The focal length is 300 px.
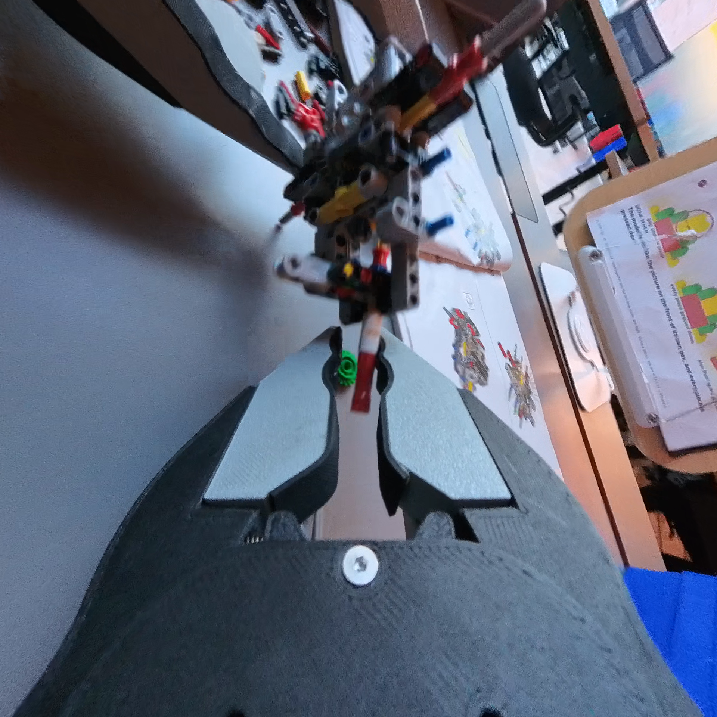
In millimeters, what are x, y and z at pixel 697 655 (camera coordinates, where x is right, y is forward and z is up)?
(275, 245, -242)

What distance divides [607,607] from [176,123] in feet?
0.76

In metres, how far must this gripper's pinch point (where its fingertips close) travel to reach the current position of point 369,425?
0.06

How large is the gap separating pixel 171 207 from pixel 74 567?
0.475 ft

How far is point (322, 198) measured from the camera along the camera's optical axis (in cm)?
13.2

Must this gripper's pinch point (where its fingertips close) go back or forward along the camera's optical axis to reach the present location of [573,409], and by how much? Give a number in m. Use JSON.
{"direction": "forward", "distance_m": 0.243}

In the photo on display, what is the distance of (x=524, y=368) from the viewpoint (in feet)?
1.05

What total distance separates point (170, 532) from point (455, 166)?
0.39 m

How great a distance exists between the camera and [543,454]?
0.30 meters

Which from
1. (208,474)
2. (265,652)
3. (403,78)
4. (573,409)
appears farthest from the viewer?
(573,409)

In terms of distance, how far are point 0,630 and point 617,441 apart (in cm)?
64.6

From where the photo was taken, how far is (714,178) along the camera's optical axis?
1.008ft

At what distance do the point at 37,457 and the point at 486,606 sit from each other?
5.24 inches

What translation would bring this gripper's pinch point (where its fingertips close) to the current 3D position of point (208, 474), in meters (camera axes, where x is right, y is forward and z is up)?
(-0.034, -0.084, -0.040)

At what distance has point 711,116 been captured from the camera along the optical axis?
384.4 cm

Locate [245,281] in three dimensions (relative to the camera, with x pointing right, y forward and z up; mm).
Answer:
(-58, 155, 40)

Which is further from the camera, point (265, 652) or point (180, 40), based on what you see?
point (180, 40)

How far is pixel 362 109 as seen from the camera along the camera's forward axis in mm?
112

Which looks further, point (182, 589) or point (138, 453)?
point (138, 453)

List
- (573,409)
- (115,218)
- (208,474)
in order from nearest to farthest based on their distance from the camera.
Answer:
(208,474) < (115,218) < (573,409)

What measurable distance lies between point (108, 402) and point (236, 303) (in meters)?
0.07

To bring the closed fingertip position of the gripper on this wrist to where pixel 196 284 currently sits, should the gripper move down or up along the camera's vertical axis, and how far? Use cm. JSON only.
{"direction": "up", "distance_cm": 2.0}

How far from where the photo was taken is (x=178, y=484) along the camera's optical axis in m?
0.07

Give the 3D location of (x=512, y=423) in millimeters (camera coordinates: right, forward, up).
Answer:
(143, 279, -60)

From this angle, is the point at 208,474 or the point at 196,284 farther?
the point at 196,284

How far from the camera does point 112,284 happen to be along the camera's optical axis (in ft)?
0.39

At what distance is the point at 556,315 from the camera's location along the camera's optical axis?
43.0cm
